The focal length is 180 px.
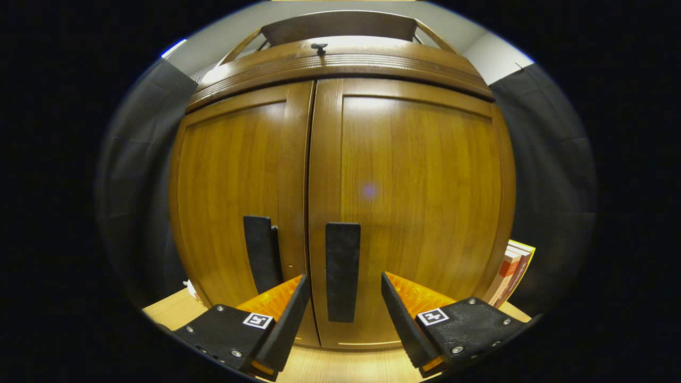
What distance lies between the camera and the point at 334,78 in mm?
175

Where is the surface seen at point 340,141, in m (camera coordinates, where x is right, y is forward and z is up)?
(-0.001, 0.178, 0.067)

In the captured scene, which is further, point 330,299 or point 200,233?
point 200,233

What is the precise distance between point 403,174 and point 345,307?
0.186 meters

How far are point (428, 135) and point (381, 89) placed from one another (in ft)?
0.282

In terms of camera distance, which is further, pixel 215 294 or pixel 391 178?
pixel 215 294

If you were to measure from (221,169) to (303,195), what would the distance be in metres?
0.133

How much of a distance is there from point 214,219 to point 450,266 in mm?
341

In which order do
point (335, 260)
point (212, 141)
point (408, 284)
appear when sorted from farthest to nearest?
point (212, 141) > point (335, 260) > point (408, 284)

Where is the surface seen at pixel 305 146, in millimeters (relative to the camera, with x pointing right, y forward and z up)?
(-41, 181, 63)

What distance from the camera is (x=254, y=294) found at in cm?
19.9

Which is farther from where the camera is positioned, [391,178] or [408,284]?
[391,178]

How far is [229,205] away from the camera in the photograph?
194 millimetres

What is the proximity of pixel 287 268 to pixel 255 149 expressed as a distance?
175mm

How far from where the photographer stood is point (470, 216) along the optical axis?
0.549 feet

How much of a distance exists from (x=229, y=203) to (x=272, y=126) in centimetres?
12.8

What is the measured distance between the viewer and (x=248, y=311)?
0.235 feet

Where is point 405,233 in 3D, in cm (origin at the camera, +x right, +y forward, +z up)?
(7.2, 17.8, -4.9)

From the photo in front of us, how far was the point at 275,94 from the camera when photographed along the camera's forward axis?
0.584ft

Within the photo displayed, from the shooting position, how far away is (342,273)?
0.156 metres

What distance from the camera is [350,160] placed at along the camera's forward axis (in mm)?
179

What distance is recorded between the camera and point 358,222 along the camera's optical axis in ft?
0.597

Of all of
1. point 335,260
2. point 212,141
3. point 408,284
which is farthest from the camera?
point 212,141
